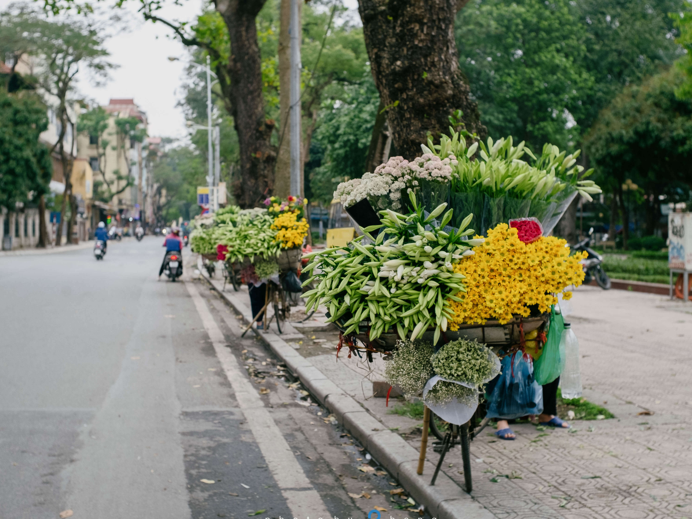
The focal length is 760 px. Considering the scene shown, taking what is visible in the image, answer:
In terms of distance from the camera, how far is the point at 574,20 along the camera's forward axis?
35507mm

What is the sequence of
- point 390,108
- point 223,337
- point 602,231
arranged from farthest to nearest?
point 602,231 > point 223,337 > point 390,108

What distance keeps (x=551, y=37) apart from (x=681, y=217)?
20.6m

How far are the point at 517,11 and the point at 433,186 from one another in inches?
1237

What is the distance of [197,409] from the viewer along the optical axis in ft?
22.1

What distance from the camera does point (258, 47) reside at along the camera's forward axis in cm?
1869

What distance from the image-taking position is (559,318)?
16.2ft

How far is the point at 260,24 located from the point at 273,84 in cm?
763

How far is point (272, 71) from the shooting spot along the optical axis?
23.2m

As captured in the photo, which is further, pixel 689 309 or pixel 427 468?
pixel 689 309

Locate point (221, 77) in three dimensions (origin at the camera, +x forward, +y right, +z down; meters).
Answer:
(19.41, -3.16, -4.61)

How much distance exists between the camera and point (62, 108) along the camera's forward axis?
47993mm

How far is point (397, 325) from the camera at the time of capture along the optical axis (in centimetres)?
392

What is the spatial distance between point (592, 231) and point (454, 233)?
15.2 metres

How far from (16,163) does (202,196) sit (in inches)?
524

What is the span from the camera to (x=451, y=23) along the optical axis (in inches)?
267

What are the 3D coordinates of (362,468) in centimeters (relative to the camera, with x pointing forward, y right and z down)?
(511, 11, 140)

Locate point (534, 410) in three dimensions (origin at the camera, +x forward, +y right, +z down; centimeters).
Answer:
(503, 124, 100)

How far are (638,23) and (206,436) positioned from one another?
3510 centimetres

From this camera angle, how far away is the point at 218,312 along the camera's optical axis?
14.6 meters

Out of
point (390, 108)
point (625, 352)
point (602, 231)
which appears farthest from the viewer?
point (602, 231)

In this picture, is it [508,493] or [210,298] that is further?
[210,298]

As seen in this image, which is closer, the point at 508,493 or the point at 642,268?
the point at 508,493
